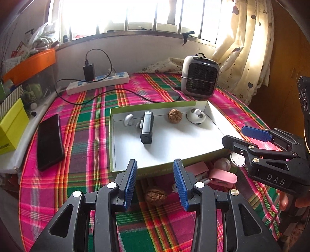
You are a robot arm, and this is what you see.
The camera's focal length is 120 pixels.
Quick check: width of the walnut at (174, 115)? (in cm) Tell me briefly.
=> Somewhere near 3.2 cm.
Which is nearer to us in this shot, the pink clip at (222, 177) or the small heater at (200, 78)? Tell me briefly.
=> the pink clip
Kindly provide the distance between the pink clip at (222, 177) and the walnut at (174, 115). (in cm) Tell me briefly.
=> Roughly 15.1 cm.
